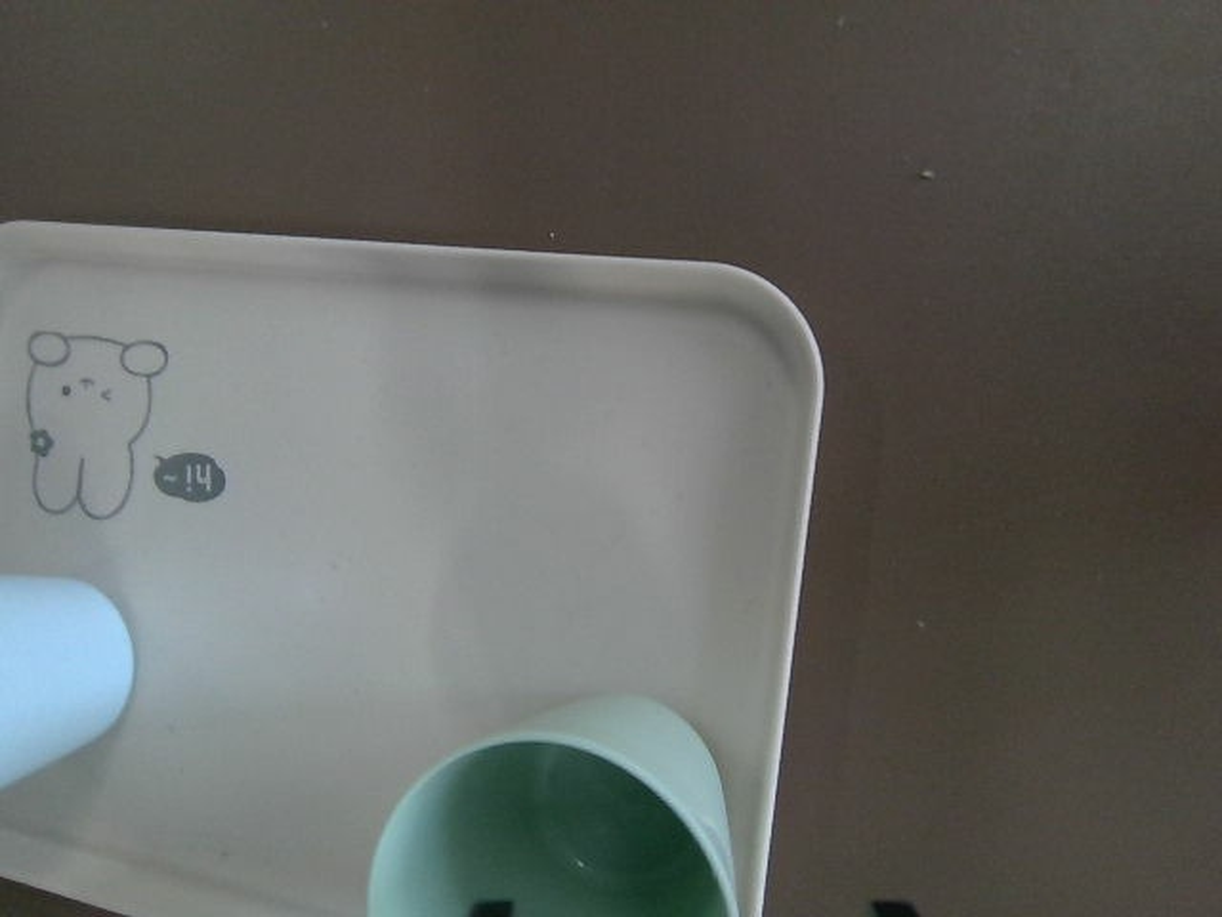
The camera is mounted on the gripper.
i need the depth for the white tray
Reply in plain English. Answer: That's 30.5 centimetres.
